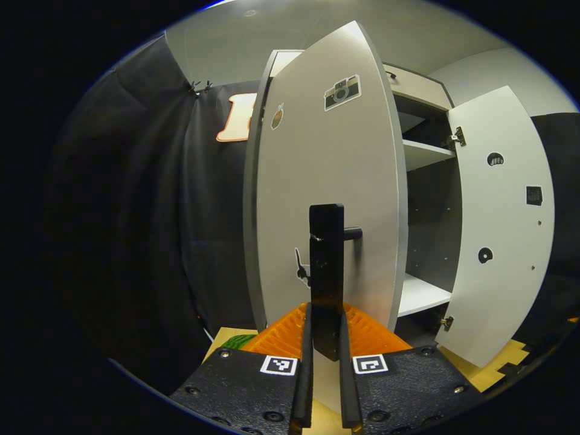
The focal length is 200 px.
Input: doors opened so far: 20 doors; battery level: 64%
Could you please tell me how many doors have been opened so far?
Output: So far, 20 doors have been opened.
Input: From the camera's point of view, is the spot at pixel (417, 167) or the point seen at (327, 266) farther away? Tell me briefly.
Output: The spot at pixel (417, 167), I'd say.
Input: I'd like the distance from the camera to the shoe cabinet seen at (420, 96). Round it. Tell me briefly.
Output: Close to 33cm.
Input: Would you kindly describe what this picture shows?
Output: A wide-angle view past a black and orange gripper shows a pale cabinet with its doors open, white shelves inside and dark fabric hanging to the left.
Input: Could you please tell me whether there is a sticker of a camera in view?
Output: Yes, there is.
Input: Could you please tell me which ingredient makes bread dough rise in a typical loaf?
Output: Yeast.
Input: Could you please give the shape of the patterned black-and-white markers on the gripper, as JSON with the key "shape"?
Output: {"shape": "square"}
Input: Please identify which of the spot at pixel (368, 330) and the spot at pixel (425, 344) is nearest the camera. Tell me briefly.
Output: The spot at pixel (368, 330) is closer.
